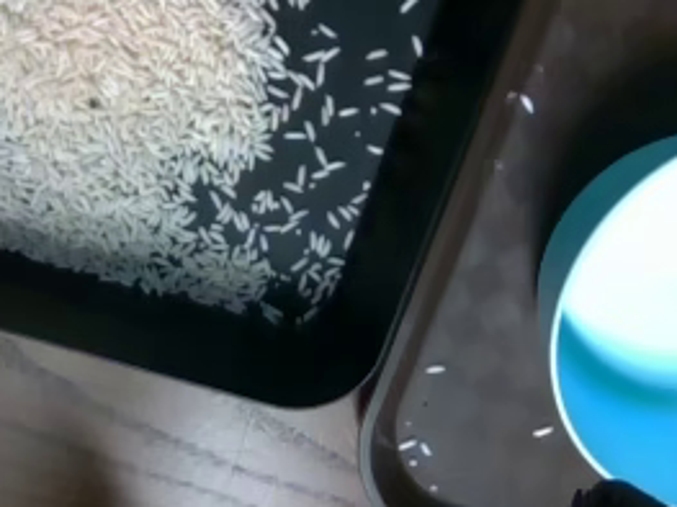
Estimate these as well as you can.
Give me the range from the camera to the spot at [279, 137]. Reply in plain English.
Relative to the camera, the spot at [279, 137] sits at a depth of 26.2 centimeters.

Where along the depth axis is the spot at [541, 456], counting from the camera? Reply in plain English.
The spot at [541, 456] is at a depth of 31.1 centimeters.

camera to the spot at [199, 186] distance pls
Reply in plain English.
The distance between the lens and the spot at [199, 186] is 26.3 centimeters.

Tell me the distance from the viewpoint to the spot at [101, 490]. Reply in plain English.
Along the camera's viewing axis, the spot at [101, 490] is 29.9 centimeters out.

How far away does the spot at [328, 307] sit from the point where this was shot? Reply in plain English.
Seen from the camera, the spot at [328, 307] lies at a depth of 28.1 centimeters.

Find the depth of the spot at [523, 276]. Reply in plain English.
The spot at [523, 276] sits 28.7 centimeters from the camera.

